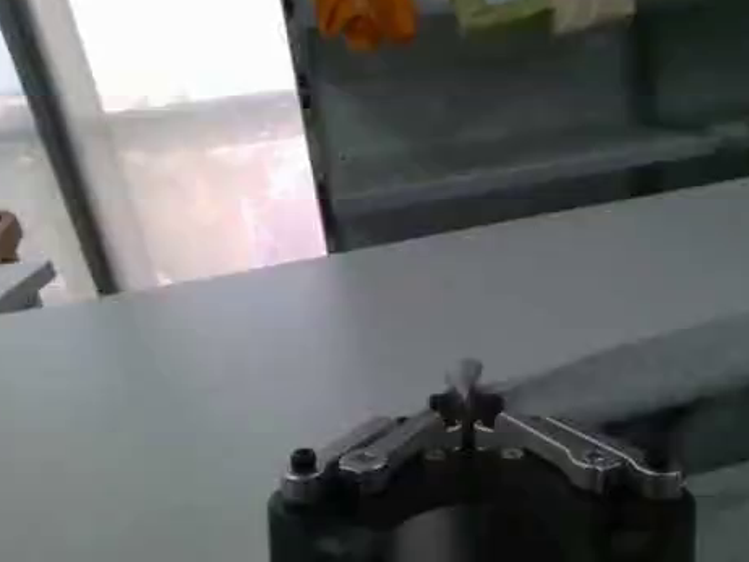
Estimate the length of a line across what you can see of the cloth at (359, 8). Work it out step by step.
Real size ≈ 17.9 cm
Opposite edges: (316, 8), (414, 8)
Size in the image = 414 − 316 = 98 px
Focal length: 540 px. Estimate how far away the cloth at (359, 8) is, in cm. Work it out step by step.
Distance from the camera = focal length × real size / size in the image = 540 × 17.9 / 98 = 98.6 cm
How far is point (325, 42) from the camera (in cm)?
133.1
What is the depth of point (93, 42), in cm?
143.3
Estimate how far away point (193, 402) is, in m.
0.34
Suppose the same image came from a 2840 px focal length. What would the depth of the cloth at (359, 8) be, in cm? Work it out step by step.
Distance from the camera = focal length × real size / size in the image = 2840 × 17.9 / 98 = 518.7 cm
